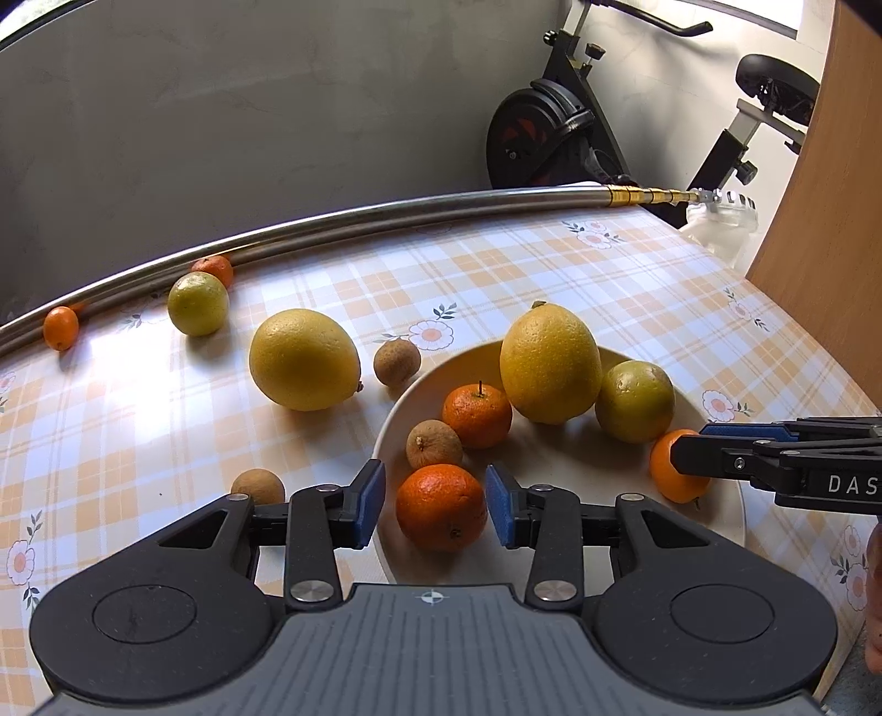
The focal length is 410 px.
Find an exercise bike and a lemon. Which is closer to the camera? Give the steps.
Exercise bike: pixel (549, 135), depth ≈ 101.9 cm
Lemon: pixel (304, 364), depth ≈ 20.0 cm
Compare the depths: 20.0 < 101.9
Closer to the camera: lemon
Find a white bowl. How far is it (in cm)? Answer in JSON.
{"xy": [574, 456], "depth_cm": 21.6}
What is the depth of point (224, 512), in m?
0.087
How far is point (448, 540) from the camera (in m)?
0.147
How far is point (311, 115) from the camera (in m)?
1.068
